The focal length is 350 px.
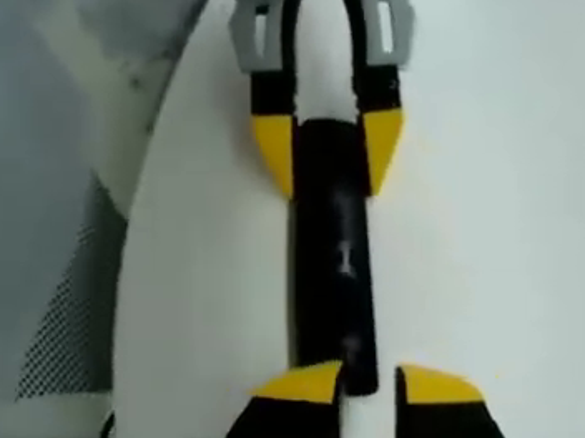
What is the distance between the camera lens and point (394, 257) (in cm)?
17.7

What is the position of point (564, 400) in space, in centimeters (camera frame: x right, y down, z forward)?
(14.1, 10.7, 13.2)

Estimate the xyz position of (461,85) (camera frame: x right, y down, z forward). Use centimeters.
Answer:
(11.8, -9.6, 21.8)

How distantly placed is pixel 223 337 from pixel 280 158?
96mm

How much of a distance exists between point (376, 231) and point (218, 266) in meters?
0.086

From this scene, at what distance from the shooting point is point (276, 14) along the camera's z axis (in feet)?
0.497

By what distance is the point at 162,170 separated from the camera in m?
0.212

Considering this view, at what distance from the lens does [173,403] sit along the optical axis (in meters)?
0.159

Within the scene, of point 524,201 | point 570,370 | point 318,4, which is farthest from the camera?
point 318,4

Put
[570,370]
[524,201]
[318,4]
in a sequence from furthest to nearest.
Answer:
[318,4] → [524,201] → [570,370]

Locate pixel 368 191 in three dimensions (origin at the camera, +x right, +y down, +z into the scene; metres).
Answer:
(0.041, -0.015, 0.186)

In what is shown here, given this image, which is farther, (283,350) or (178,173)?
(178,173)

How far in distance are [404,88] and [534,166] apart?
4.09 inches

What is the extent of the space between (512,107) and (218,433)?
0.278 metres

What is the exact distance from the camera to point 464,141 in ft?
0.654

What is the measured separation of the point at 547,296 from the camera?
15.6 centimetres

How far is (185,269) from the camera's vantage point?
0.186 meters

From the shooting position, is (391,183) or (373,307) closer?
(373,307)

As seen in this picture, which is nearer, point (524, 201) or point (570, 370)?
point (570, 370)

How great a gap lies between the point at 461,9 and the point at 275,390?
0.333m

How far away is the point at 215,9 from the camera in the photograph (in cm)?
27.9

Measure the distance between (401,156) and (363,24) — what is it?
0.274 ft

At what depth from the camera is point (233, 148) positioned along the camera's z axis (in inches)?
8.37
